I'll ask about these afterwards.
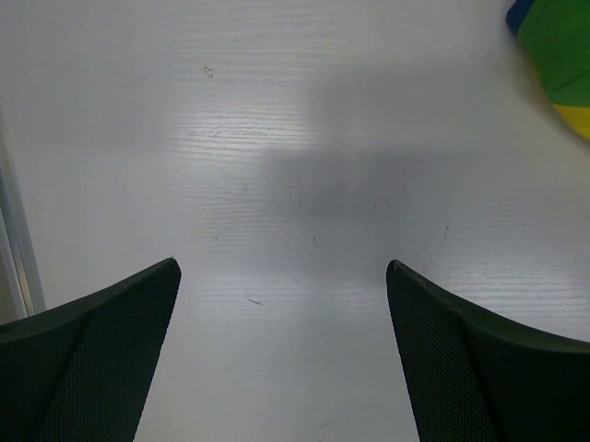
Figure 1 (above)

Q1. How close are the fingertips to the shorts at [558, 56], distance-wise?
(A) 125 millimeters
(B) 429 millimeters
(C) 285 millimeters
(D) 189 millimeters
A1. D

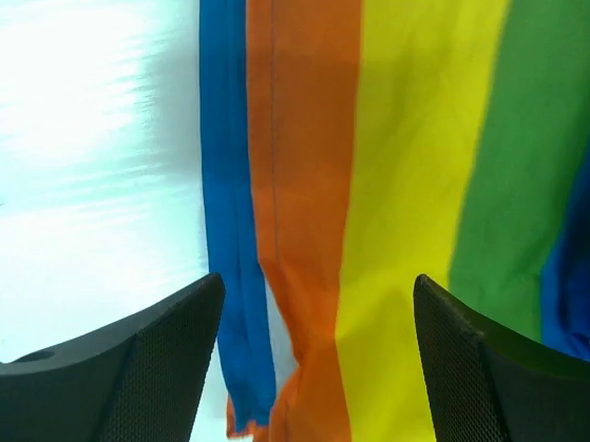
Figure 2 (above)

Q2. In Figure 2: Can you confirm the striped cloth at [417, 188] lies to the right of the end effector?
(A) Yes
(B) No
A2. A

